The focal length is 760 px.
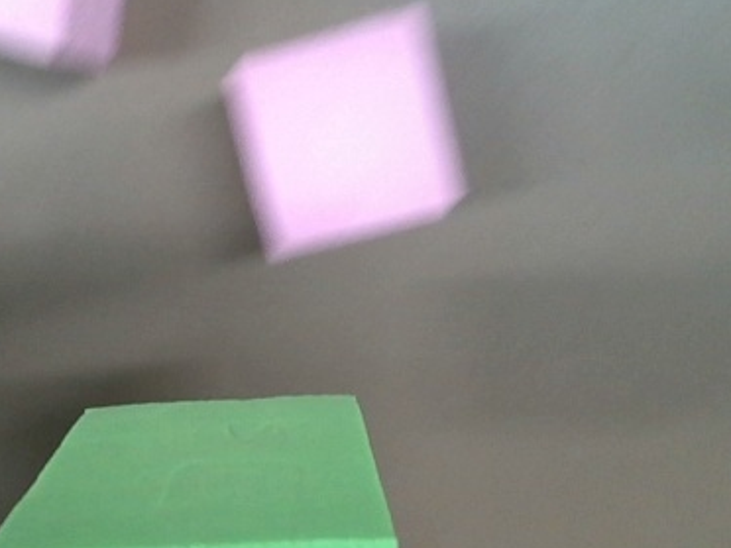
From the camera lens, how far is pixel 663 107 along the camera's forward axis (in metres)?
0.31

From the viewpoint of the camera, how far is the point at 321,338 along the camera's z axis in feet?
1.04

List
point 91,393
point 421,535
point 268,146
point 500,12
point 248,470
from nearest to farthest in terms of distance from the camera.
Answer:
point 248,470 < point 268,146 < point 500,12 < point 91,393 < point 421,535

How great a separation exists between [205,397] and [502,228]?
141mm

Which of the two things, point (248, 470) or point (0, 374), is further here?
point (0, 374)

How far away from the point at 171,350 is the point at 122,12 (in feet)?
0.45

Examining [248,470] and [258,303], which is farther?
[258,303]

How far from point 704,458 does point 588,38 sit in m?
0.18

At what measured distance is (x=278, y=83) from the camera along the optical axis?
24.2 cm

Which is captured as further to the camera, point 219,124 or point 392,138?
point 219,124

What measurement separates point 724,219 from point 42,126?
0.27 m

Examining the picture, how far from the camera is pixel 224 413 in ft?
0.54

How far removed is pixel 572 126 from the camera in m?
0.31

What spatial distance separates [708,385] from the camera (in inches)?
12.95

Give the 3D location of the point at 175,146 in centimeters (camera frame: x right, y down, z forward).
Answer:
(-7.6, -5.1, 29.9)

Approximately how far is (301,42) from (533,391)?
0.17 metres

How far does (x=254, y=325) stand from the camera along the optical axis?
315 millimetres

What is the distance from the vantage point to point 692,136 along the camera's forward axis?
1.013 ft

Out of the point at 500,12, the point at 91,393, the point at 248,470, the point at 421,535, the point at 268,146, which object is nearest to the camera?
the point at 248,470

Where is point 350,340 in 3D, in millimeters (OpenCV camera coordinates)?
(-7, 28, 318)

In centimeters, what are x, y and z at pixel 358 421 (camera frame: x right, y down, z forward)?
(-0.2, 3.1, 15.9)

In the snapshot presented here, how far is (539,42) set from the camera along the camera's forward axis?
299 millimetres

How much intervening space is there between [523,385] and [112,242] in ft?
0.59
